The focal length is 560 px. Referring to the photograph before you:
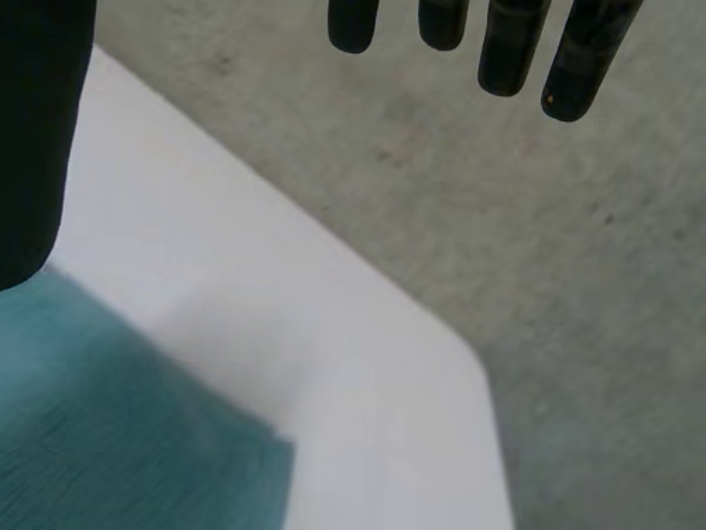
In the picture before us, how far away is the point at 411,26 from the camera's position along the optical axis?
0.561 m

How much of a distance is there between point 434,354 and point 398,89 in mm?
279

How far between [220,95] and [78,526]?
496 mm

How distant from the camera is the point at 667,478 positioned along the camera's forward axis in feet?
2.322

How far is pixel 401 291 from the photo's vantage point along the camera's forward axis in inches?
25.87

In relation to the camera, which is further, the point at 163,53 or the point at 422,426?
the point at 163,53

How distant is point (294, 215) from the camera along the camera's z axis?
61.8 centimetres

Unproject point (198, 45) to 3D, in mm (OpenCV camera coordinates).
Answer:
(-169, -239, 593)

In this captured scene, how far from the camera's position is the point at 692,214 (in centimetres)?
59.3

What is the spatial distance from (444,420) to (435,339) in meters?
0.144

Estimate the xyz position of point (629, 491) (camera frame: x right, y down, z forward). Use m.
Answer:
(0.348, 0.285, 0.721)

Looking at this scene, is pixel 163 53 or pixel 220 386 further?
pixel 163 53

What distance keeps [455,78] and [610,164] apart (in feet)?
0.611

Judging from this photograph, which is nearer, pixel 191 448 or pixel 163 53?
pixel 191 448

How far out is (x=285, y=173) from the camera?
630mm

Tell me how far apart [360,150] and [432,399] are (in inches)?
10.91

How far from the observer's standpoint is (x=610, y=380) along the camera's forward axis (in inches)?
26.42

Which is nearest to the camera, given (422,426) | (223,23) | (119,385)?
(119,385)

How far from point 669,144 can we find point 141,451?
56.8 cm

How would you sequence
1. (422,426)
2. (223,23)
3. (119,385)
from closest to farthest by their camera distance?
(119,385)
(422,426)
(223,23)

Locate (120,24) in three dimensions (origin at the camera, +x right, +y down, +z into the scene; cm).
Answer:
(-25.7, -26.6, 59.4)

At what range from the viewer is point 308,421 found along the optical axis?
1.152ft

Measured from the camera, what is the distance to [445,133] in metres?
0.594
